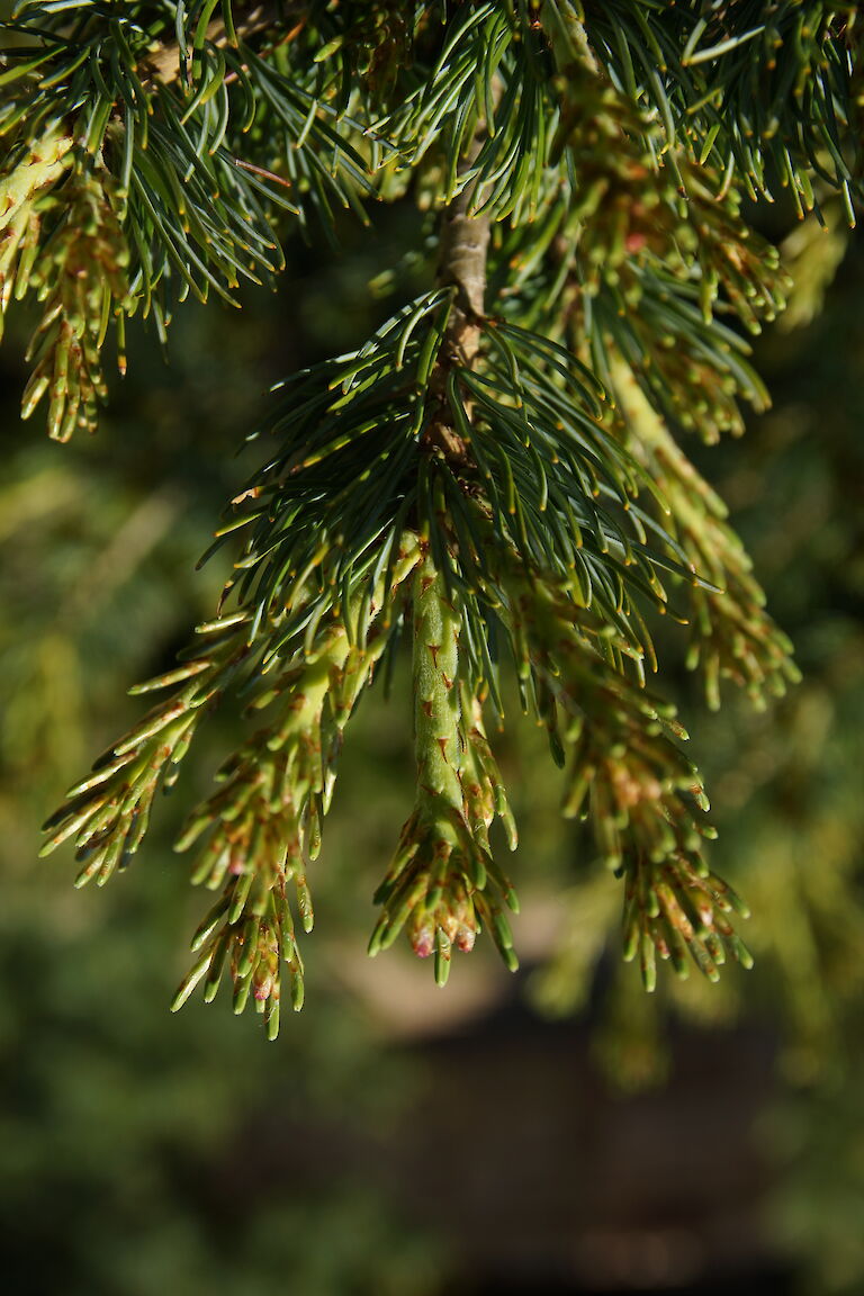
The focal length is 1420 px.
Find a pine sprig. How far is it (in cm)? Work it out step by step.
Pixel: (443, 807)
Edge pixels: (428, 554), (443, 981)
Size in pixels = √((443 − 428)² + (981 − 554)²) = 427 px
True size ≈ 9.0 cm
Depth = focal length × true size / size in pixels = 1420 × 9.0 / 427 = 29.9 cm
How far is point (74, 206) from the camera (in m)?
0.311
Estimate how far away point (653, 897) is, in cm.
27.8
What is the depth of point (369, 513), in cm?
31.4
